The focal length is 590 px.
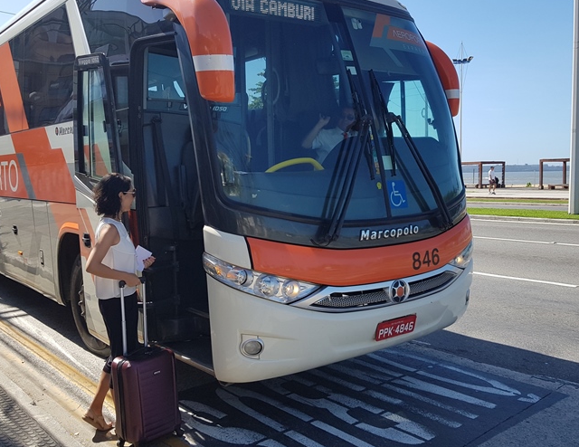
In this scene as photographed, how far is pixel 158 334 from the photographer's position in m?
4.70

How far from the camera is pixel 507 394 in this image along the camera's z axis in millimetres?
4732

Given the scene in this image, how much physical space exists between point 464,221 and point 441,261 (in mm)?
609

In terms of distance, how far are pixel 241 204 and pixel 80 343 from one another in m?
3.51

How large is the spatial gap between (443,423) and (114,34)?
157 inches

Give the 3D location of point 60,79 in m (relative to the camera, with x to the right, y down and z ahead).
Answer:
(-2.28, -1.44, 5.91)

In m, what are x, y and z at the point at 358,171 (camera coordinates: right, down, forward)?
(0.50, -0.38, 4.26)

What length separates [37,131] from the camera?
638 centimetres

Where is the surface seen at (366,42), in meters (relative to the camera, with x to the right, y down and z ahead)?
(0.63, -1.47, 4.73)

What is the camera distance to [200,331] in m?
4.85

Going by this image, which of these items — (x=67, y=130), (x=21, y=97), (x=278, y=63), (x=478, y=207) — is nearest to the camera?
(x=278, y=63)

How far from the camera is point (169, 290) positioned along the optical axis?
15.9ft

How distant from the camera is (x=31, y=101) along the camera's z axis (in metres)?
6.63

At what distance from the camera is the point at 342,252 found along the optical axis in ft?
13.3

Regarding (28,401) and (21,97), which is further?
(21,97)

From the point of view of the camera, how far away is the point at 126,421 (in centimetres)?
397

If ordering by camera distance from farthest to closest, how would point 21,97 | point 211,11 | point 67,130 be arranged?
point 21,97 → point 67,130 → point 211,11

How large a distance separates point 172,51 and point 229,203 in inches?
56.8

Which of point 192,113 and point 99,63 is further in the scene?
point 99,63

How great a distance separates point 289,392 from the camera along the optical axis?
4963mm

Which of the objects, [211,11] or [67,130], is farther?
[67,130]

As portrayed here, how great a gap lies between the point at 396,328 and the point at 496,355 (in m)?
1.93

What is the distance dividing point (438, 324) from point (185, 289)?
2.10m
